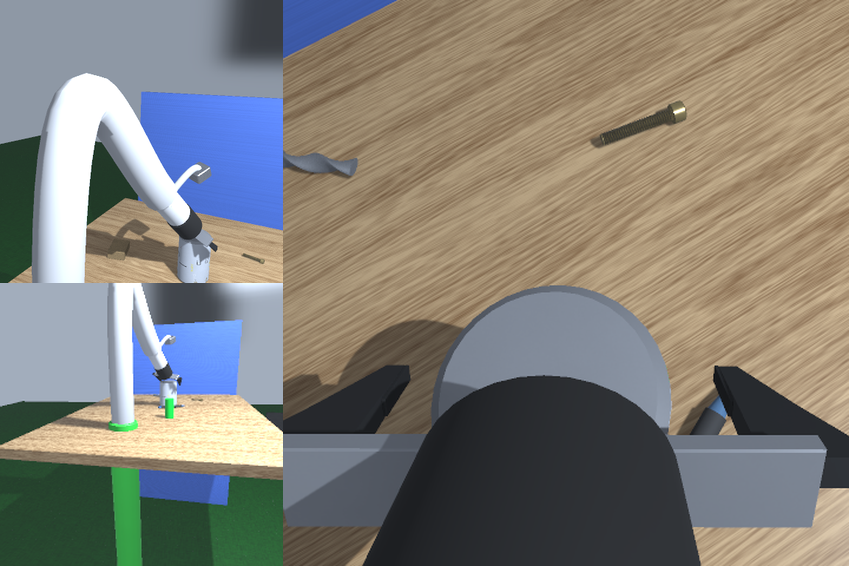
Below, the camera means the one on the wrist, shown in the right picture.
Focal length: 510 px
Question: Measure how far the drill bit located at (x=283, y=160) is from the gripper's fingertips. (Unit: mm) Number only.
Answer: 280

